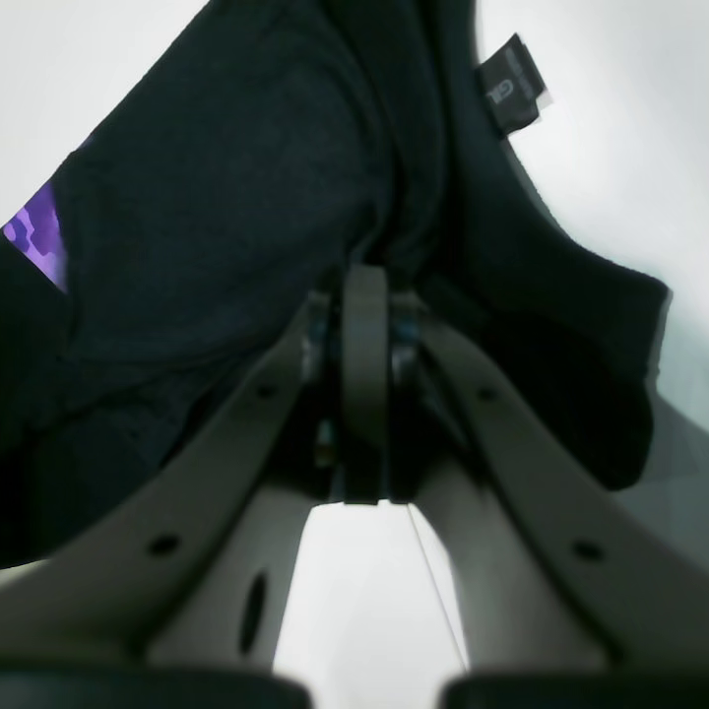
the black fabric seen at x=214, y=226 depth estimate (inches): 9.0
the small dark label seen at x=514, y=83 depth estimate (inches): 6.8
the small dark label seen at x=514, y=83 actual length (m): 0.026
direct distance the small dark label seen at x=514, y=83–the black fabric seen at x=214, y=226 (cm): 13.0
